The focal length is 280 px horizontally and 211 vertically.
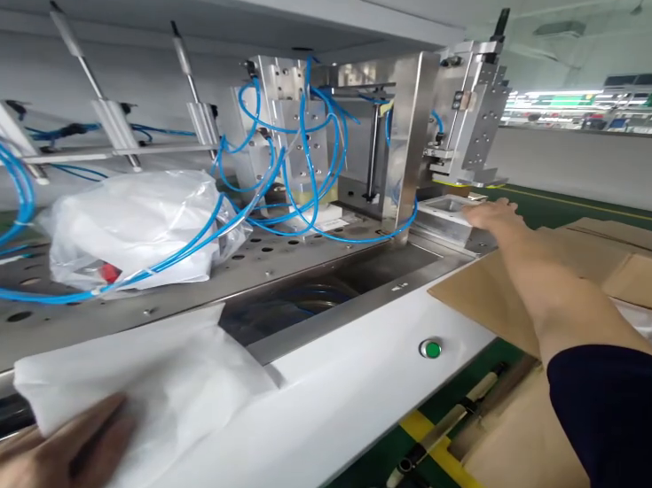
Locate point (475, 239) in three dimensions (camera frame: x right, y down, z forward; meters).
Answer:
(0.320, -0.013, 0.562)

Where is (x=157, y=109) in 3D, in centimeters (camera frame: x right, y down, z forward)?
(-40.0, -42.7, 71.3)

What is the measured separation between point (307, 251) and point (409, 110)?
1.064ft

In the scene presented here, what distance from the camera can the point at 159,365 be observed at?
319 millimetres

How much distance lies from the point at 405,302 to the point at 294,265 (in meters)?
0.19

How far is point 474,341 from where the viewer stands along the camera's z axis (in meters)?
0.41

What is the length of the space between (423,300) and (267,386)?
0.25 m

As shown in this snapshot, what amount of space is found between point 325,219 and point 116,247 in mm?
334

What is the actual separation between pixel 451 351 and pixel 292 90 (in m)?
0.60

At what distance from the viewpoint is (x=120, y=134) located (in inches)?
22.29

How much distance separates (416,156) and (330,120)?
16.9 centimetres

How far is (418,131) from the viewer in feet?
1.33

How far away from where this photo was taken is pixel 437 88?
1.501ft

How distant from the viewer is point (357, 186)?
2.879ft

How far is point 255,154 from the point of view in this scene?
0.53m

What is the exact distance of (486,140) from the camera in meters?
0.49

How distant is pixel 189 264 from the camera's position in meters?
0.43

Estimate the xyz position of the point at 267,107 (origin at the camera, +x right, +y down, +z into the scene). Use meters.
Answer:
(-0.092, -0.293, 0.463)
